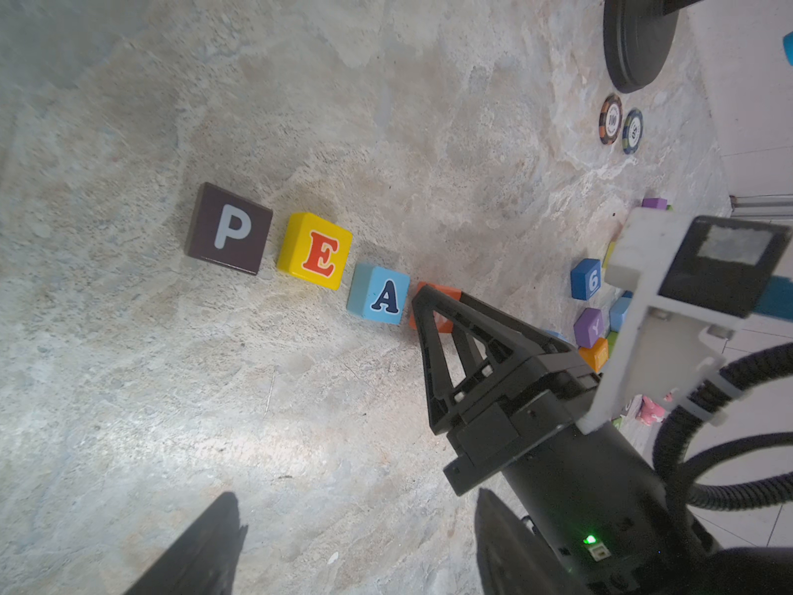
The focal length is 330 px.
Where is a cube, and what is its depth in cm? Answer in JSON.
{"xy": [378, 286], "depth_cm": 18.6}
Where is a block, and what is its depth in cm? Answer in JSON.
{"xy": [312, 259], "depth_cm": 15.9}
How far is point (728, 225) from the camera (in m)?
0.118
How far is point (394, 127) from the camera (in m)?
0.190
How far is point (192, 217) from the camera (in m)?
0.139
